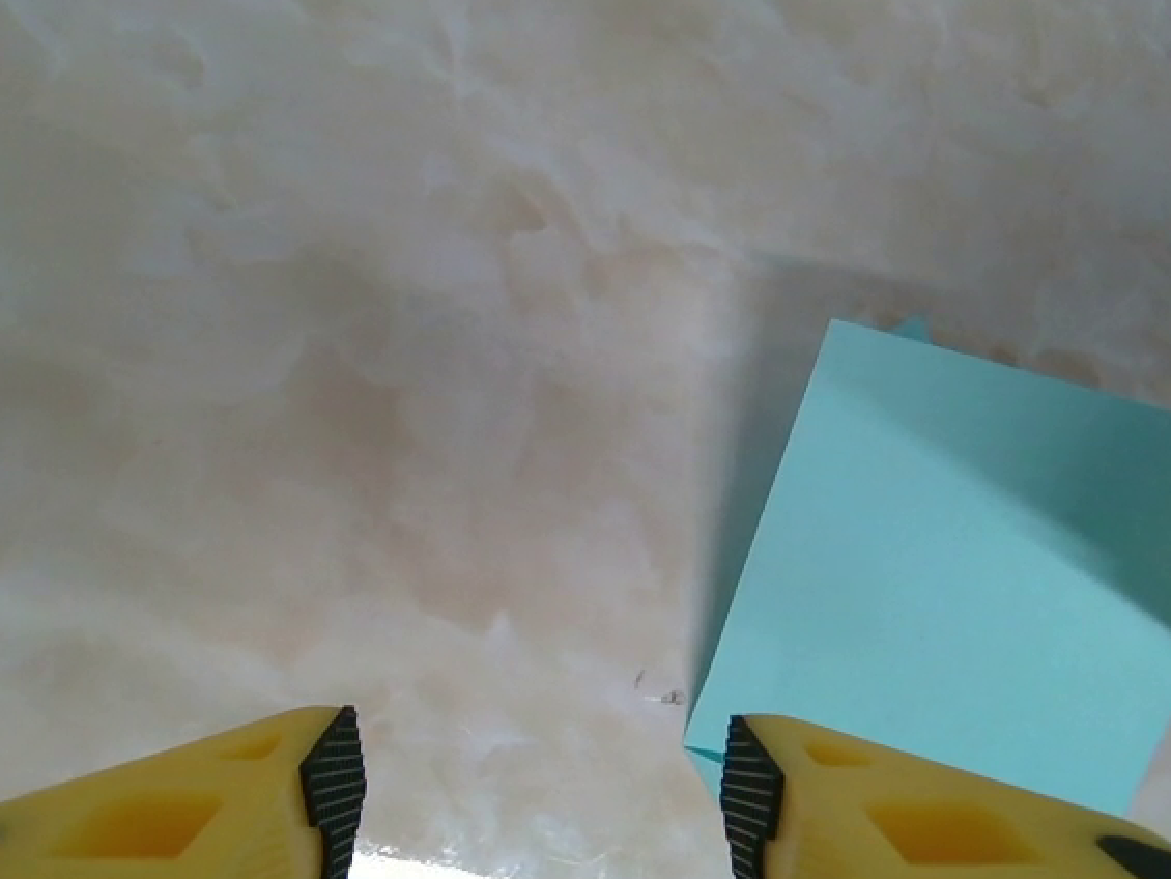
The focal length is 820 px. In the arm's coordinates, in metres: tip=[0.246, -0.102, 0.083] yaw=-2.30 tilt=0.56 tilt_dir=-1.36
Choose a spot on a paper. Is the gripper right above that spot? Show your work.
Paper: at (966, 573)
Where the gripper would land: (415, 621)
Offset right in the image: about 0.103 m
Offset up in the image: about 0.010 m
Image right, in the arm's axes = (cos(yaw), sin(yaw)) = (cos(-2.30), sin(-2.30)) = (-0.666, -0.746)
Image up, in the arm's axes = (-sin(yaw), cos(yaw)) = (0.746, -0.666)
Move = offset right * image right + offset up * image up = 0.103 * (-0.666, -0.746) + 0.010 * (0.746, -0.666) = (-0.061, -0.083) m
Target = tip + move = (0.246, -0.102) + (-0.061, -0.083) = (0.185, -0.185) m
Length of the move = sqrt((-0.061)^2 + (-0.083)^2) = 0.103 m
Lined up (within 0.02 m)? 0.103 >= 0.02, so no
